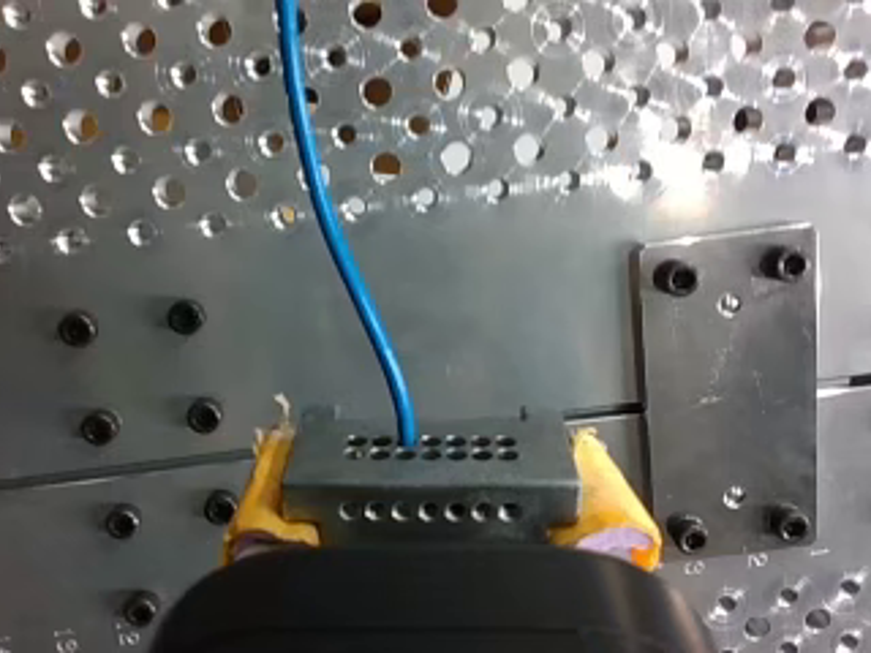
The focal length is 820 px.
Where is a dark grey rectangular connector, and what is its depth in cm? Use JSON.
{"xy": [483, 485], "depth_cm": 10.8}
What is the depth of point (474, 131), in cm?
22.5
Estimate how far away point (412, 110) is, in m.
0.22
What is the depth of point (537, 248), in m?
0.23
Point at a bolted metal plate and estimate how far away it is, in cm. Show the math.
Pixel: (728, 333)
Edges: (723, 236), (745, 551)
Apparent span = √((745 - 723)² + (551 - 236)²) = 316 px
Real span ≈ 9.8 cm
Depth = focal length · real span / apparent span = 820 · 9.8 / 316 = 25.4 cm
